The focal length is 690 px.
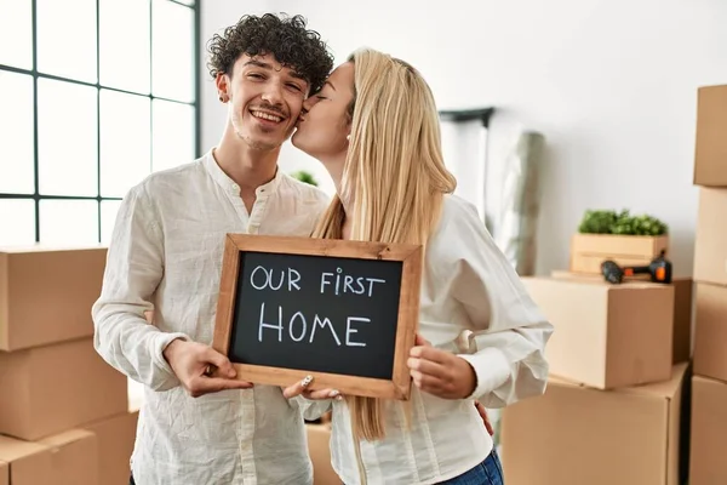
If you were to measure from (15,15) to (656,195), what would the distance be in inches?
103

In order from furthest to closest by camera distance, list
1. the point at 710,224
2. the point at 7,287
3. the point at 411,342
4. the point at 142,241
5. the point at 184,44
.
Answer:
the point at 184,44 → the point at 710,224 → the point at 7,287 → the point at 142,241 → the point at 411,342

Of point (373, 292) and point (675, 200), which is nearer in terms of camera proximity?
point (373, 292)

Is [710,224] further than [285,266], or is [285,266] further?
[710,224]

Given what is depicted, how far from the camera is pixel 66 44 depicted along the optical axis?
2994 millimetres

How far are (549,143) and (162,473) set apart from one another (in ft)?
7.18

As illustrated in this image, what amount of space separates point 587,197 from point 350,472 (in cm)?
206

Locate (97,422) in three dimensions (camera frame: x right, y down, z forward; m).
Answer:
(-0.66, 0.44, 1.71)

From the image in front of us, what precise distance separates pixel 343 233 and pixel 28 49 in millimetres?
2240

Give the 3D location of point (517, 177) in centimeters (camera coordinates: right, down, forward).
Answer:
(63, -27, 284)

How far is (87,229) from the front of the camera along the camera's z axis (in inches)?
126

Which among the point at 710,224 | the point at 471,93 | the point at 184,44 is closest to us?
the point at 710,224

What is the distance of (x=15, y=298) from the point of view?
1490 millimetres

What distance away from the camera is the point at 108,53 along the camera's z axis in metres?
3.21

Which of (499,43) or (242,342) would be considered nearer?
(242,342)

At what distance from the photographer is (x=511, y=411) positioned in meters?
2.15

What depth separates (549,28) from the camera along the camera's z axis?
2.88 meters

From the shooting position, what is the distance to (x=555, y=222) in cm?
290

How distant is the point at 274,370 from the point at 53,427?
2.83 feet

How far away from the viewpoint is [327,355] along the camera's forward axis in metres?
1.00

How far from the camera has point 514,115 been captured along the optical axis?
299 cm

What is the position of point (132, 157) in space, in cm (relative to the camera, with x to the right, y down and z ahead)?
(-112, -42, 336)

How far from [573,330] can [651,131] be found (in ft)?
3.42
